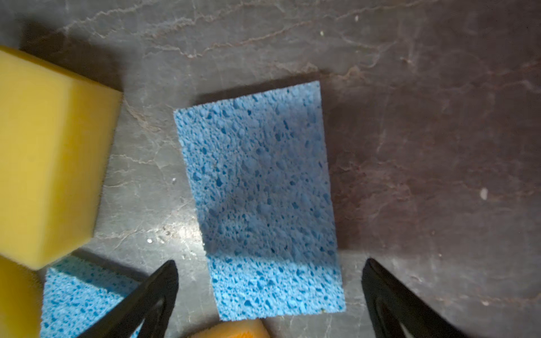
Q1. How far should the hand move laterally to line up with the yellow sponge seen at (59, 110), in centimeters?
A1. Close to 9.7 cm to the left.

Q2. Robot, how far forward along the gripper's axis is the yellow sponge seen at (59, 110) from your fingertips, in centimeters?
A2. Looks like 2.6 cm.

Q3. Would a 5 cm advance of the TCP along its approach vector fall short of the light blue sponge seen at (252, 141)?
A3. no

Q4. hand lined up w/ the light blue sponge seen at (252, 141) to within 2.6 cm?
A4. no

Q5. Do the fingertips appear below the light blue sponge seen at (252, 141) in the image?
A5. Yes.

